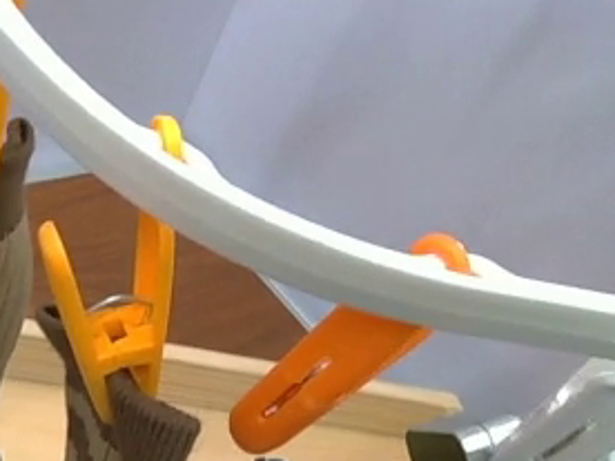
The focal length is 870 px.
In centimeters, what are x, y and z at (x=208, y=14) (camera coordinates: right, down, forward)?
(-9.6, -20.2, 84.3)

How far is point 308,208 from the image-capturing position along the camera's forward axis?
33.20 inches

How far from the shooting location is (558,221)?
26.92 inches

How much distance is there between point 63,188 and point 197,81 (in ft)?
0.663

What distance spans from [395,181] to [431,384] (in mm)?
181

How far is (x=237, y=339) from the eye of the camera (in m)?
0.723

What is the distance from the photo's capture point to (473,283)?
0.179 meters

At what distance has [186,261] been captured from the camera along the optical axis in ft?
2.524

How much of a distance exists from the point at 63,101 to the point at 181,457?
8.1cm

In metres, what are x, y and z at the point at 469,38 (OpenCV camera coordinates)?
(0.120, -0.144, 0.712)

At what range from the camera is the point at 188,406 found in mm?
635

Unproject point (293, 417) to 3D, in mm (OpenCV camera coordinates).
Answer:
(-4, 44, 204)

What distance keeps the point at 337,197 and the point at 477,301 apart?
640 mm

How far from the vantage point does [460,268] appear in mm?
182

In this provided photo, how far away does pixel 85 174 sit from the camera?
0.796 m

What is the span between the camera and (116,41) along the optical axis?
78.0 cm

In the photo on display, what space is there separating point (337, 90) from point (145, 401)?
2.090 ft
